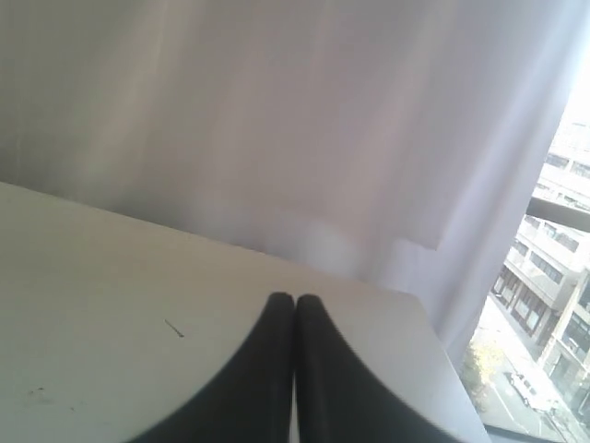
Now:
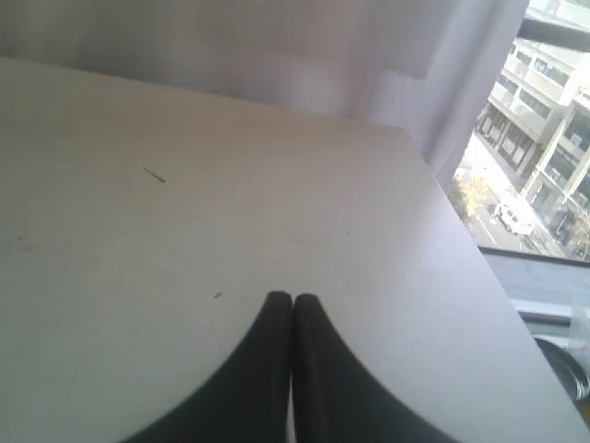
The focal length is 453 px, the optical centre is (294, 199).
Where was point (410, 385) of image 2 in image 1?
out of view
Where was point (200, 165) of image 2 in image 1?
[218, 322]
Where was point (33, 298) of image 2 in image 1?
out of view
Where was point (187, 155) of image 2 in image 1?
[207, 310]
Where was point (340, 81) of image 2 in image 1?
[356, 245]
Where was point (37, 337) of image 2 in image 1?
out of view
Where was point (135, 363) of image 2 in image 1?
out of view
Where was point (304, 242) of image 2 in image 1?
hidden
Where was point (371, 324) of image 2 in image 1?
out of view
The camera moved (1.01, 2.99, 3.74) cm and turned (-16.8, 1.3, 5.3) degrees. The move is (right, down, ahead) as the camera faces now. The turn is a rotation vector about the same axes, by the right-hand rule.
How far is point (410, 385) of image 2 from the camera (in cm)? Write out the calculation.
Match in image 1: out of view, so can't triangulate
Depth by eye ≈ 30.4 cm
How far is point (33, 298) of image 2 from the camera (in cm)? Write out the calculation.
Match in image 1: out of view, so can't triangulate
Depth by eye ≈ 31.1 cm
